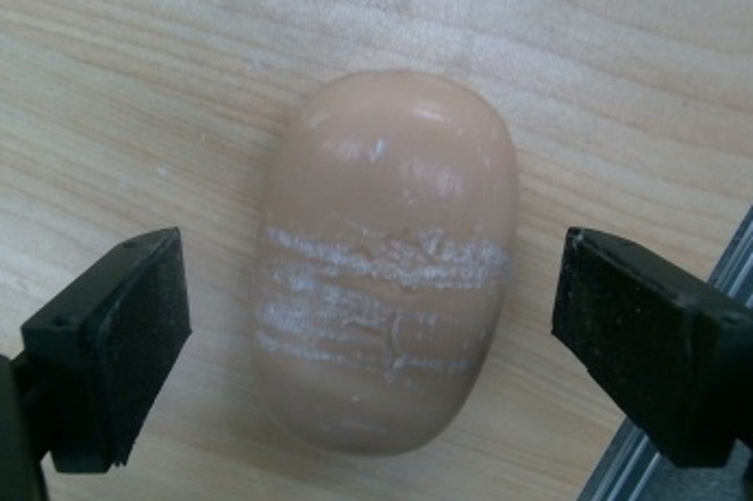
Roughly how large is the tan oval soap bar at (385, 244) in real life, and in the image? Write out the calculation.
Actual span ~ 8.5 cm
Edge pixels: (358, 451), (408, 71)
Span in pixels = sqrt((408 - 358)**2 + (451 - 71)**2) = 383 px
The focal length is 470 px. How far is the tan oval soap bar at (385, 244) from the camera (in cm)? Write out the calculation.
Distance from the camera = focal length * actual span / span in pixels = 470 * 8.5 / 383 = 10.4 cm
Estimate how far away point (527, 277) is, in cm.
12.4
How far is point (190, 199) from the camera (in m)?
0.118
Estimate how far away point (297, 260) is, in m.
0.097
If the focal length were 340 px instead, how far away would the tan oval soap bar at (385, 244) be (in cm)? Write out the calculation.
Distance from the camera = focal length * actual span / span in pixels = 340 * 8.5 / 383 = 7.5 cm
